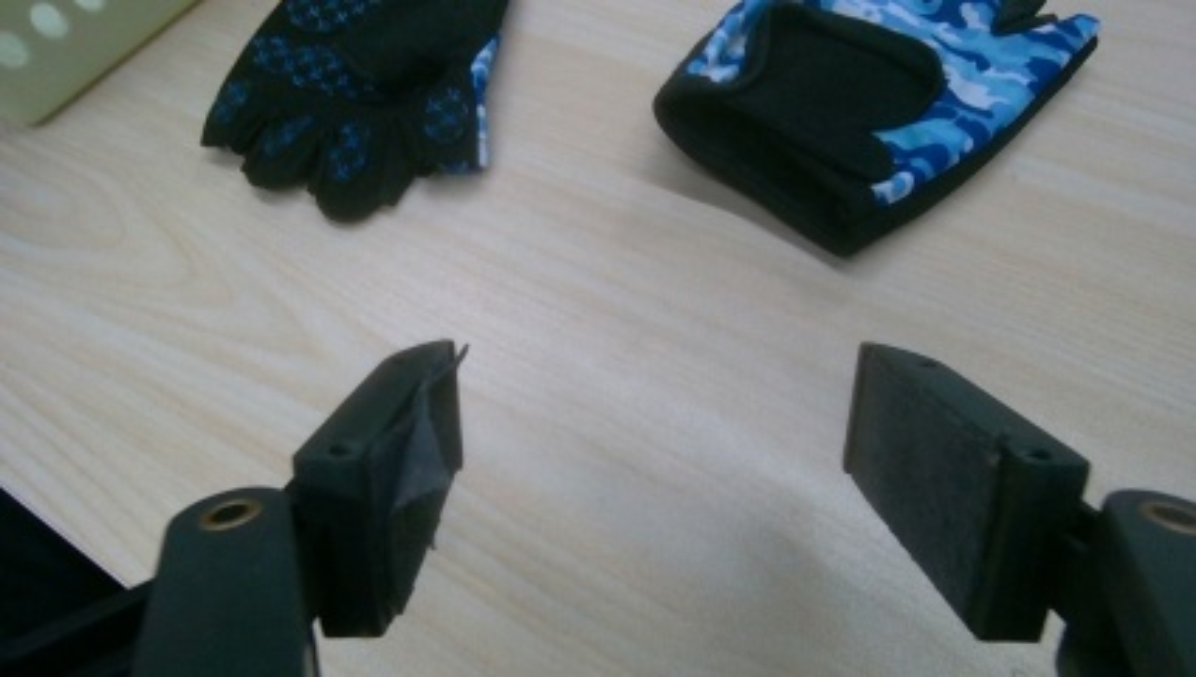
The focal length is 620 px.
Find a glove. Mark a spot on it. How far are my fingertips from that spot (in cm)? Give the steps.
Where the fingertips would meet: at (645, 374), depth ≈ 11.2 cm
Glove: at (345, 111), depth ≈ 18.5 cm
Forward = object depth - fingertip depth = 18.5 - 11.2 = 7.3 cm
Right of the fingertips ≈ -8.5 cm
Down from the fingertips ≈ -7.6 cm
Distance = √(forward² + right² + down²) = √(7.3² + (-8.5)² + (-7.6)²) = 13.5 cm
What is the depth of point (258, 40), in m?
0.198
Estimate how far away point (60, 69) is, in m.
0.199
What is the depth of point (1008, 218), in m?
0.158
